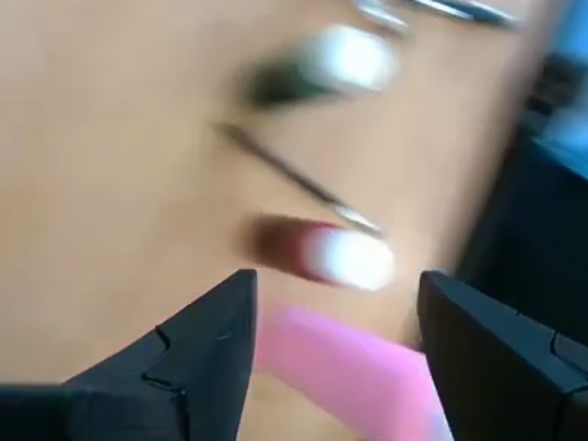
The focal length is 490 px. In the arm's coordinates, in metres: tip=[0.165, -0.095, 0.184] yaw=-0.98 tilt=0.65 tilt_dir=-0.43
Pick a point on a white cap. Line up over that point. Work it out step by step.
White cap: at (349, 256)
Spot straight below the gripper: (122, 232)
Offset right in the picture ≈ 0.085 m
Offset up in the picture ≈ -0.009 m
Picture right, in the arm's axes = (cos(yaw), sin(yaw)) = (cos(-0.98), sin(-0.98)) = (0.557, -0.830)
Picture up, in the arm's axes = (-sin(yaw), cos(yaw)) = (0.830, 0.557)
Move = offset right × picture right + offset up × picture up = 0.085 × (0.557, -0.830) + (-0.009) × (0.830, 0.557) = (0.040, -0.076) m
Target = tip + move = (0.165, -0.095) + (0.040, -0.076) = (0.205, -0.171) m
Distance to move = √(0.040² + (-0.076)²) = 0.086 m
Lined up before moving (within 0.02 m)? 0.086 ≥ 0.02, so no
